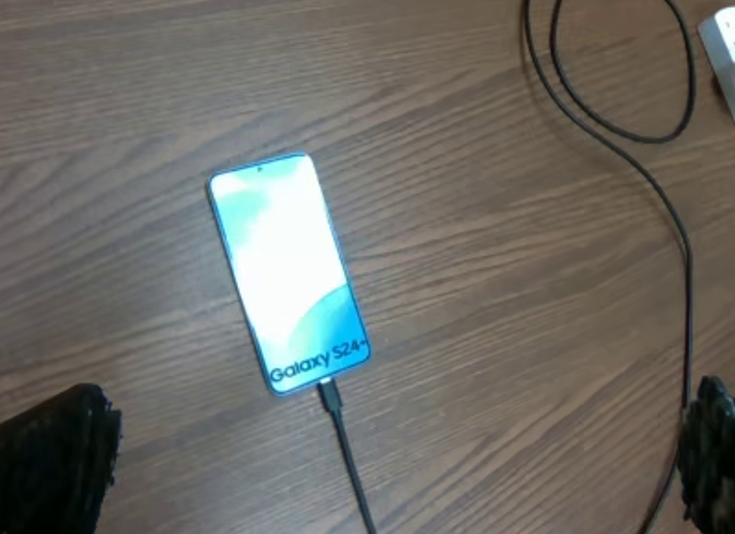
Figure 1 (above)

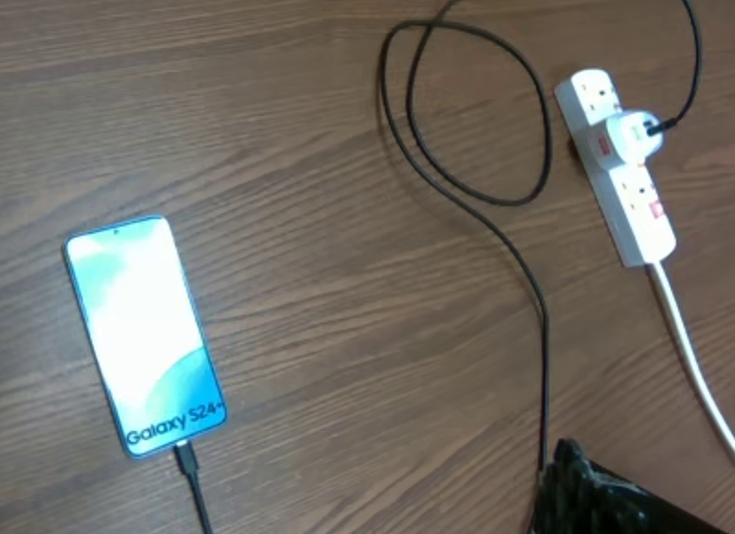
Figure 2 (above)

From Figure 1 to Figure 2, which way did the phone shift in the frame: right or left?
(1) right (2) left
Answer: 2
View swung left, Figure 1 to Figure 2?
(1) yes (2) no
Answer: 2
